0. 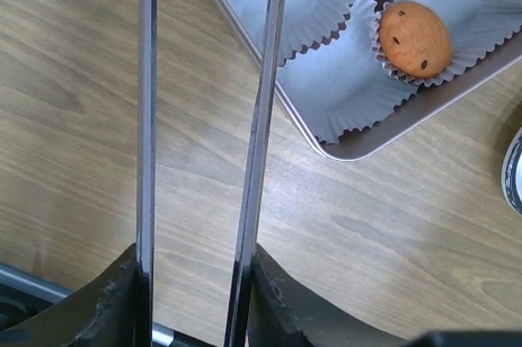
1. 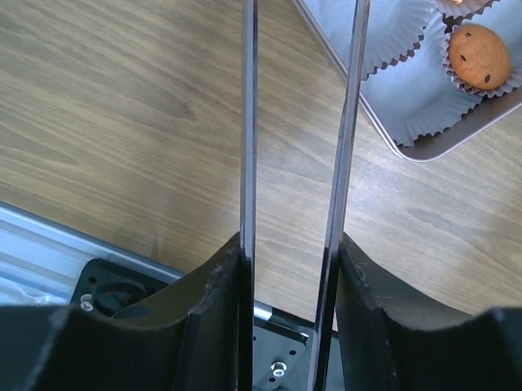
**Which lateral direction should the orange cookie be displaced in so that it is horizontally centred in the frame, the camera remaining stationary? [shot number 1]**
left

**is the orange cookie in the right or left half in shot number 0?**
right

